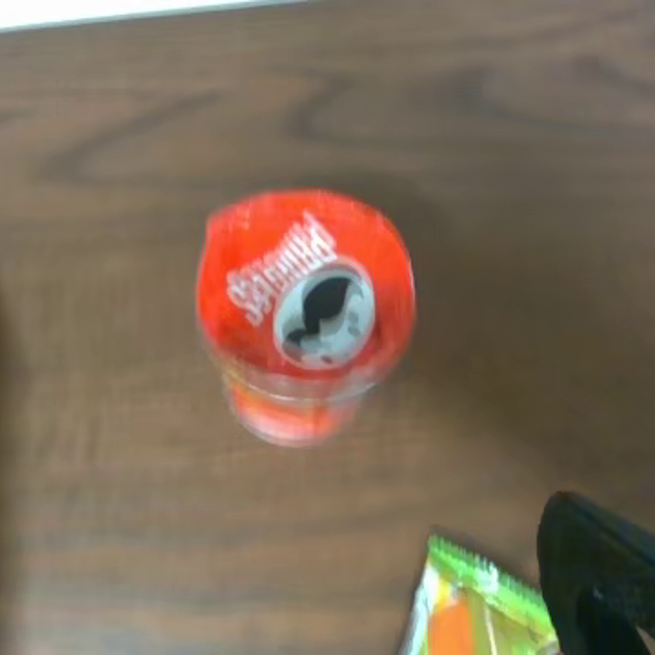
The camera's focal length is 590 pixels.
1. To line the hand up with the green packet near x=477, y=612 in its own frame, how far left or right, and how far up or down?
9.2cm to the right / 12.8cm down
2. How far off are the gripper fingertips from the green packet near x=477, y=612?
18.2cm
